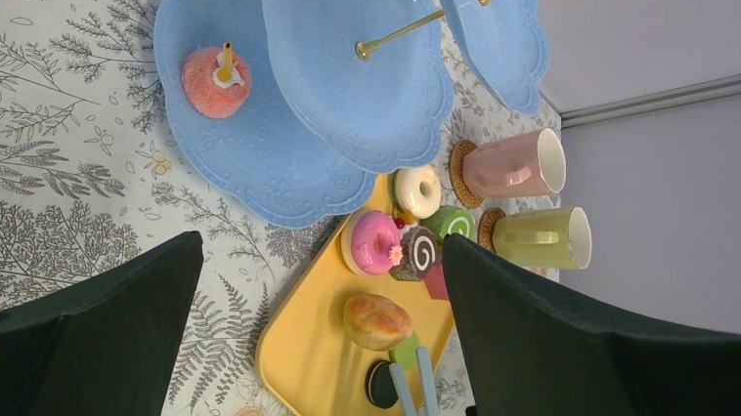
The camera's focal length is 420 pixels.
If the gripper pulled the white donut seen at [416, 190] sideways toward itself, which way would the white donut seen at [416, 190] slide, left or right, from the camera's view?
left
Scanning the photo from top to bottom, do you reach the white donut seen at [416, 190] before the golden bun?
yes
